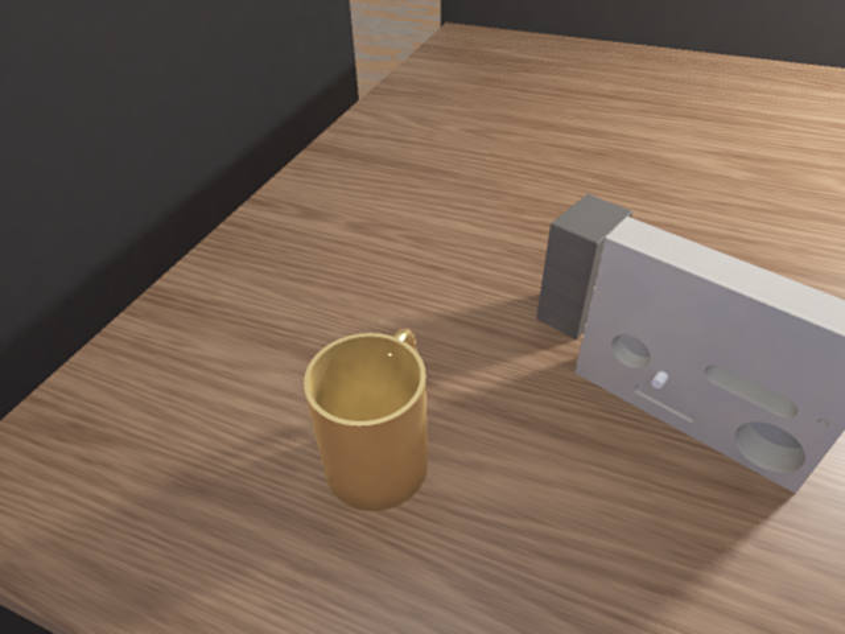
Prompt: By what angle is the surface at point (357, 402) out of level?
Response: ~90 degrees

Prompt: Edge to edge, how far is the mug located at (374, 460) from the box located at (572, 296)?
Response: ~0.137 metres

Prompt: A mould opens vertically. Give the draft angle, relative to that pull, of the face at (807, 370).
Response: ~0 degrees

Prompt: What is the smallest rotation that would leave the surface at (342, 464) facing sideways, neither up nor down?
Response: ~0 degrees

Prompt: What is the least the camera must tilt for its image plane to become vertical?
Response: ~44 degrees

